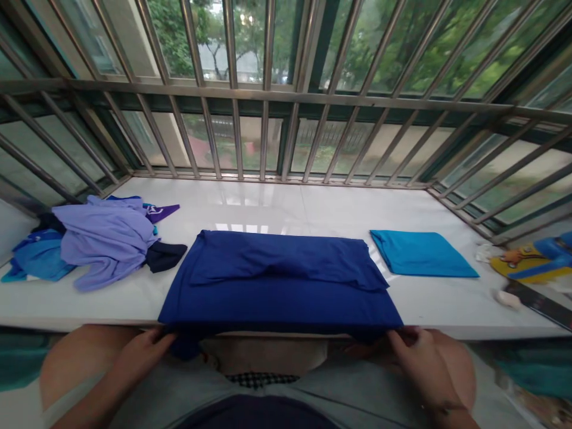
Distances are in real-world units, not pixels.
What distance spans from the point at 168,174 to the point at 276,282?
2.550 feet

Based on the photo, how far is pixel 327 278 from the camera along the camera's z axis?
0.497 m

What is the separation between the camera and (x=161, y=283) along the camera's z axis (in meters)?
0.447

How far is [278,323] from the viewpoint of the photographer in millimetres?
443

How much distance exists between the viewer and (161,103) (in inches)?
21.70

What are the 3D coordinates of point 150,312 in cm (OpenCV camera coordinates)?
(-29.9, 28.6, 39.5)

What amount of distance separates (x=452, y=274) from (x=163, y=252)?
2.636 ft

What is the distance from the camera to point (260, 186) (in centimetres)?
89.3

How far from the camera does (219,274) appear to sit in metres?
0.466

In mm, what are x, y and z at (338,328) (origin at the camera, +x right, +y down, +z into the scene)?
(122, 354, 464)

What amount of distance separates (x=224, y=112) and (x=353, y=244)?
74.6cm

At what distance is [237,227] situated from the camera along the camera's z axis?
4.100 feet

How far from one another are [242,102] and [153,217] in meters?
0.597

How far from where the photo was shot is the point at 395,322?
45.2 centimetres

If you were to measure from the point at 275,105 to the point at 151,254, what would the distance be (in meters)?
0.721

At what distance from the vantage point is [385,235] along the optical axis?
0.637 m

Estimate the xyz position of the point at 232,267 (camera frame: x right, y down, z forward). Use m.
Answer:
(-0.141, 0.182, 0.481)
